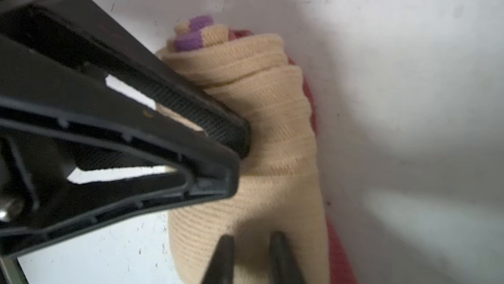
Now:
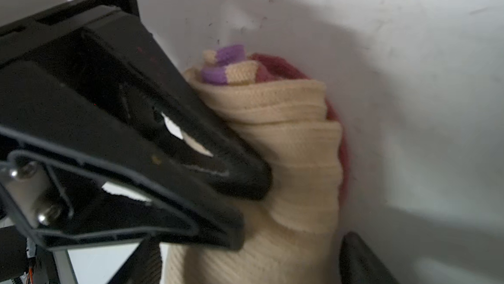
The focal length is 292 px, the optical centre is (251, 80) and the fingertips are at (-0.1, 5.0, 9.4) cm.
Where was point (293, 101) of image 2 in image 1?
[264, 52]
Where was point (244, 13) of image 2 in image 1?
[209, 1]
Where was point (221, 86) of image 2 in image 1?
[196, 49]
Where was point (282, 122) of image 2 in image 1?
[258, 71]
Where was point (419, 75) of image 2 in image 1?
[348, 10]
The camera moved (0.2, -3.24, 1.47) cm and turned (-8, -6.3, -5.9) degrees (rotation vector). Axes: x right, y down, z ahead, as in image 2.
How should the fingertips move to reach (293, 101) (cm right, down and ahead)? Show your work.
In image 1: (264, 52)
Lens distortion: small
Without the rotation = (264, 52) rotated by (8, 6.3, 5.9) degrees = (302, 13)
Parallax in y = 13 - 101 = -88 px
Pixels from centre = 13 - 80 = -67 px
Depth = (focal length * move down - pixels from centre * move ahead) / parallax = (292 * (-3.24) - (-67) * 1.47) / (-88) = (-946.08 - (-98.49)) / (-88) = -847.59 / (-88) = 9.6 cm
Right of the camera = (x - centre x) * depth / focal length = (293 - 251) * 9.6 / 292 = 1.4 cm
Down from the camera = (y - centre y) * depth / focal length = (101 - 80) * 9.6 / 292 = 0.7 cm
From the fingertips = (right, down, depth) - fingertips = (1.4, 0.7, 9.6) - (-0.1, 5.0, 9.4) = (1.5, -4.3, 0.2) cm
Between the fingers? no
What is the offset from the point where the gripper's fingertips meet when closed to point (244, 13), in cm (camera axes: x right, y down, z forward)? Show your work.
In image 1: (209, 1)
Lens distortion: small
Without the rotation = (209, 1) rotated by (8, 6.3, 5.9) degrees = (251, -46)
Parallax in y = -46 - 13 = -59 px
Pixels from centre = -46 - 80 = -126 px
Depth = (focal length * move down - pixels from centre * move ahead) / parallax = (292 * (-3.24) - (-126) * 1.47) / (-59) = (-946.08 - (-185.22)) / (-59) = -760.86 / (-59) = 12.9 cm
Right of the camera: about -0.3 cm
Down from the camera: about -2.8 cm
From the fingertips = (right, down, depth) - fingertips = (-0.3, -2.8, 12.9) - (-0.1, 5.0, 9.4) = (-0.2, -7.8, 3.5) cm
Between the fingers? no
